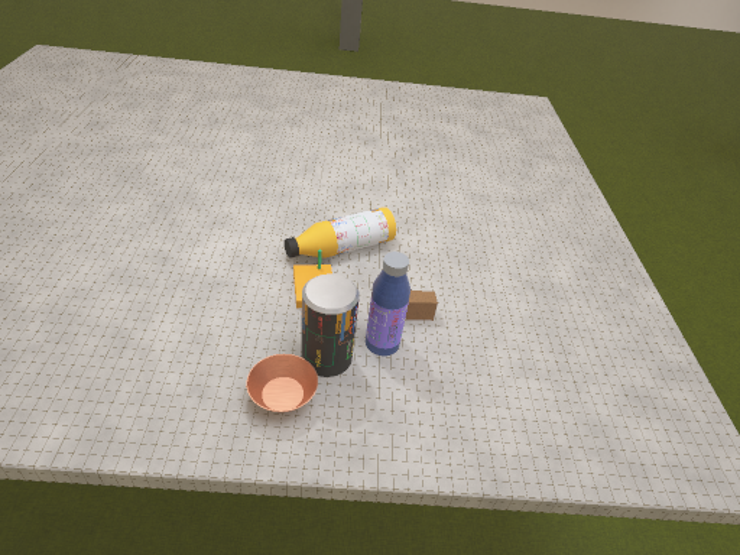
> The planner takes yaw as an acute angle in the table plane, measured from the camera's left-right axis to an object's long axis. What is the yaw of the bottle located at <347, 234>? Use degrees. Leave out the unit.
29
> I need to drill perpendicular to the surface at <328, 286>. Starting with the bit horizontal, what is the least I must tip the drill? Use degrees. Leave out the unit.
90
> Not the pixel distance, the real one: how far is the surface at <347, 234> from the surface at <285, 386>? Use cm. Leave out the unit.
27
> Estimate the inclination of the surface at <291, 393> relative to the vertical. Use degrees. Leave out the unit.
90
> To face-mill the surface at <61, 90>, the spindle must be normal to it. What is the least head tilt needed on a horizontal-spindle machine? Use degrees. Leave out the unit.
90
